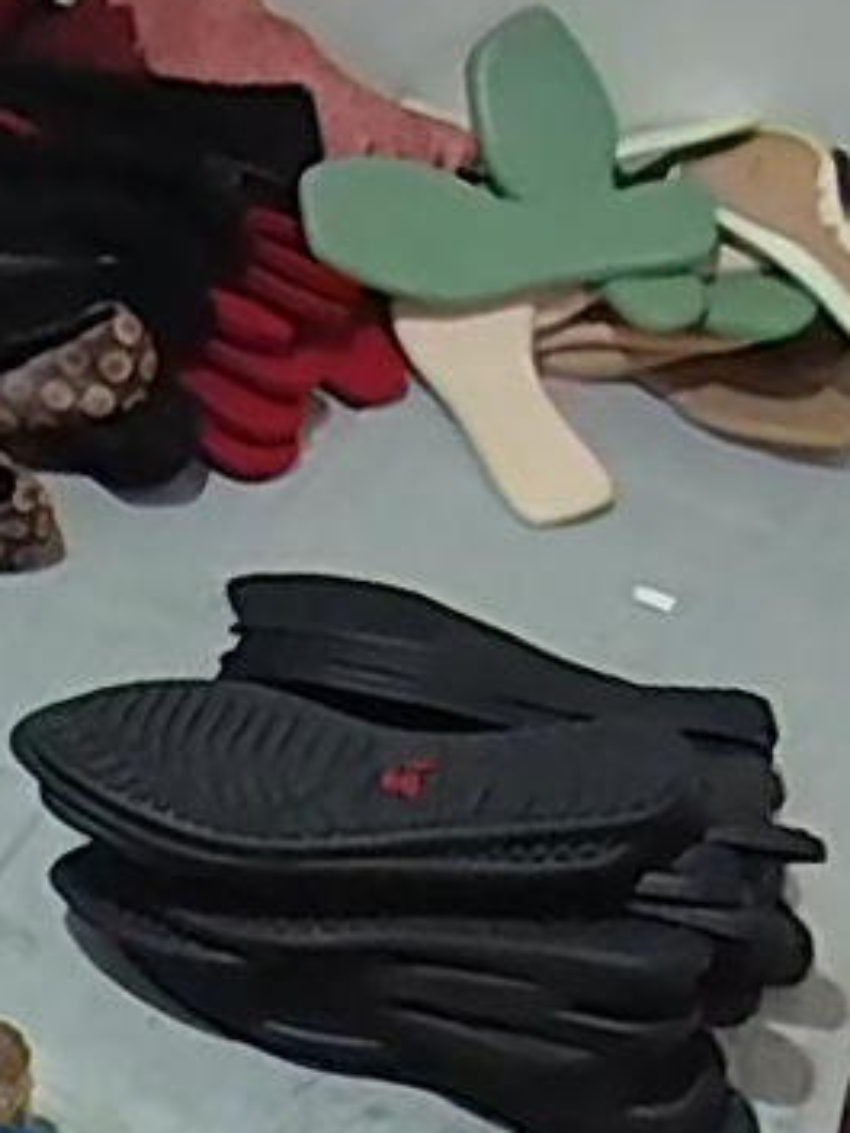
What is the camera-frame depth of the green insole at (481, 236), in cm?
108.2
